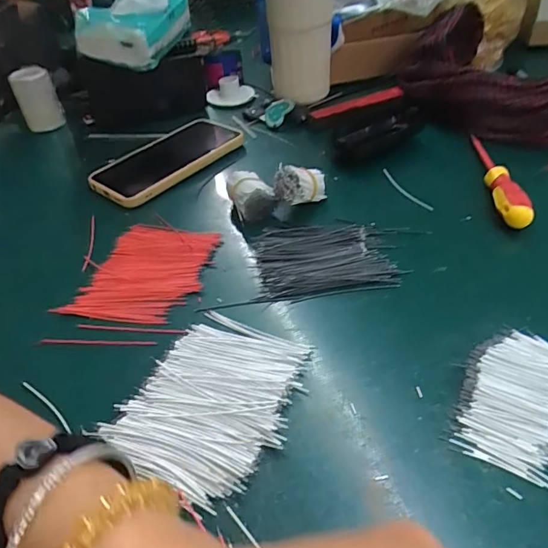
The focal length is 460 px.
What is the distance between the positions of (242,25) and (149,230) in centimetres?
67.8

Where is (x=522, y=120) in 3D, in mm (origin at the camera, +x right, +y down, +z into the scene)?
(274, -170, 510)

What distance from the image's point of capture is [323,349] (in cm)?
30.9

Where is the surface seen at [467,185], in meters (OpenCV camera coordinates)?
(0.186, -0.085, 0.443)

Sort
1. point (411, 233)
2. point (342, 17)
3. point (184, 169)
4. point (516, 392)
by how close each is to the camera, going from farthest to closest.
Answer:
point (342, 17) → point (184, 169) → point (411, 233) → point (516, 392)

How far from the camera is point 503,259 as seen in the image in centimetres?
37.9

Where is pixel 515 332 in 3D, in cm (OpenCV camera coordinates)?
(16.2, 4.0, 30.6)

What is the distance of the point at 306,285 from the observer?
0.354 meters

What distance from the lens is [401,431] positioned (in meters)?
0.262

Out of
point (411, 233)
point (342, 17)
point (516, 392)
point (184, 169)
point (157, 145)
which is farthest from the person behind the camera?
point (342, 17)

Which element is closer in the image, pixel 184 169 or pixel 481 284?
pixel 481 284

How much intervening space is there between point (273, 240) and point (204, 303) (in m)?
0.085

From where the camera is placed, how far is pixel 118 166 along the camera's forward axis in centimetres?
50.8

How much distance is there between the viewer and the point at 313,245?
1.260 feet

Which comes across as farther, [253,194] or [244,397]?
[253,194]

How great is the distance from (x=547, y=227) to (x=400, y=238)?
0.447 feet

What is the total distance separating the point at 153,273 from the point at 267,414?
0.536 ft

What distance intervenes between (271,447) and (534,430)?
14.4cm

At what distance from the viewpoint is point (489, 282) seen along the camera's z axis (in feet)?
1.170

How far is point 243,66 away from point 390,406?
521 millimetres

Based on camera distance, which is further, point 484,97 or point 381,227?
point 484,97

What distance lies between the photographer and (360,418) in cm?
26.9

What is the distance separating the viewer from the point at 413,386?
28.3 cm
